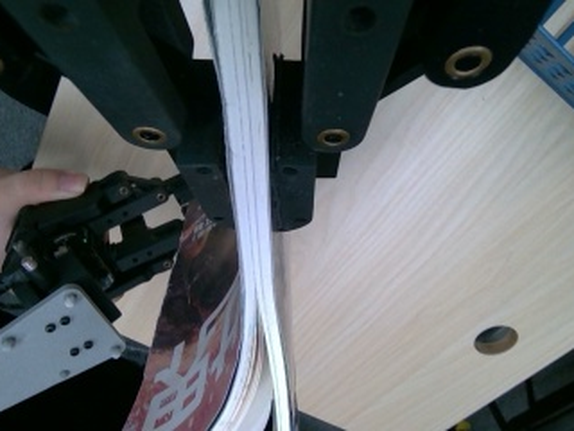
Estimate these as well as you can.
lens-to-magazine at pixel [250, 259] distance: 8.5cm
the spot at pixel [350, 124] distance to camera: 6.8cm
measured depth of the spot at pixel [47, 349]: 19.3cm
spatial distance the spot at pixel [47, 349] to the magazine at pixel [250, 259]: 16.4cm
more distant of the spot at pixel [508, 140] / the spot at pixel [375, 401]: the spot at pixel [375, 401]
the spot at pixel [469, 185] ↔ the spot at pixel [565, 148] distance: 8.3cm
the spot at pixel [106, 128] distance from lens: 33.9cm
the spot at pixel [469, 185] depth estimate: 34.9cm
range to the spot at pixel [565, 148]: 32.6cm
